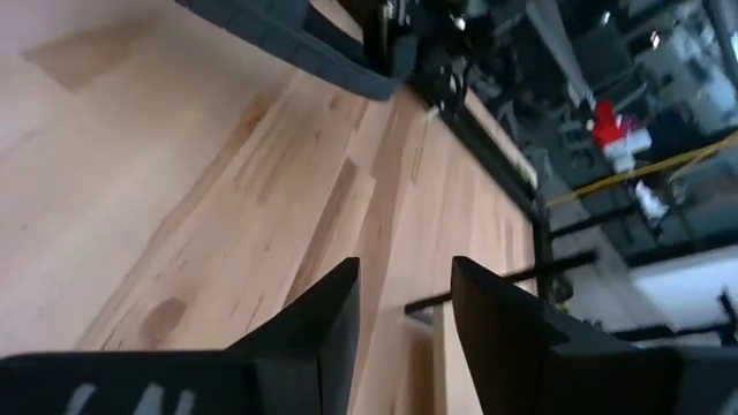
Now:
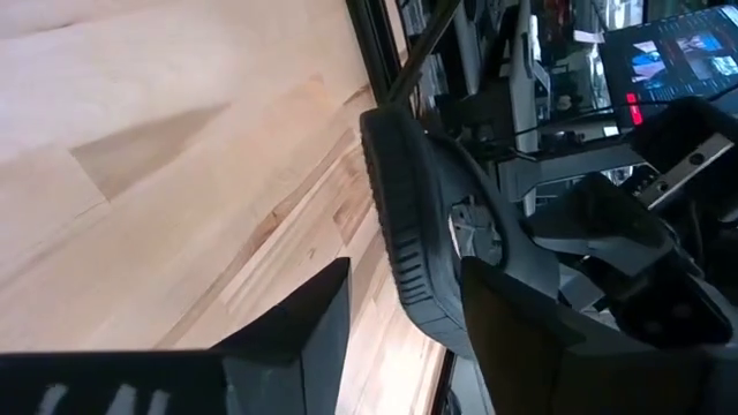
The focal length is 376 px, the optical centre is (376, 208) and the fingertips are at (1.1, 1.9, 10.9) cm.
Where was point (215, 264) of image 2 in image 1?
[208, 145]
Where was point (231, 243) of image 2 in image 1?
[219, 128]
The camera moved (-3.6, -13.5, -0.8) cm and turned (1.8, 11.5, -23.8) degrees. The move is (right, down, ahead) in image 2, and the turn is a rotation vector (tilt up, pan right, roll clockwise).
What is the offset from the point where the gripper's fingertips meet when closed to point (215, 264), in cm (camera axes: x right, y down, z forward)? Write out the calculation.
In image 1: (208, 145)
Lens distortion: small
Corrected for the turn = (208, 145) rotated by (-1.8, -11.5, 23.8) degrees = (155, 65)
Shift in y = 65 - 264 = -199 px
Pixels from centre = 65 - 208 = -143 px
Depth = (focal length * move down - pixels from centre * move ahead) / shift = (376 * (-13.5) - (-143) * (-0.8)) / (-199) = (-5076 - 114.4) / (-199) = -5190.4 / (-199) = 26.1 cm
Right of the camera = (x - centre x) * depth / focal length = (215 - 376) * 26.1 / 376 = -11.2 cm
Down from the camera = (y - centre y) * depth / focal length = (264 - 208) * 26.1 / 376 = 3.9 cm
Offset = (right, down, depth) - fingertips = (-11.2, 3.9, 26.1) - (1.1, 1.9, 10.9) = (-12.3, 2.0, 15.2) cm
Would the fingertips close on that exact spot? no
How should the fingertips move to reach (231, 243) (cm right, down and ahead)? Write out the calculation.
In image 1: (219, 128)
Lens distortion: small
Corrected for the turn = (219, 128) rotated by (-1.8, -11.5, 23.8) degrees = (175, 55)
Shift in y = 55 - 243 = -188 px
Pixels from centre = 55 - 208 = -153 px
Depth = (focal length * move down - pixels from centre * move ahead) / shift = (376 * (-13.5) - (-153) * (-0.8)) / (-188) = (-5076 - 122.4) / (-188) = -5198.4 / (-188) = 27.7 cm
Right of the camera = (x - centre x) * depth / focal length = (231 - 376) * 27.7 / 376 = -10.7 cm
Down from the camera = (y - centre y) * depth / focal length = (243 - 208) * 27.7 / 376 = 2.6 cm
Offset = (right, down, depth) - fingertips = (-10.7, 2.6, 27.7) - (1.1, 1.9, 10.9) = (-11.8, 0.7, 16.8) cm
Would the fingertips close on that exact spot? no
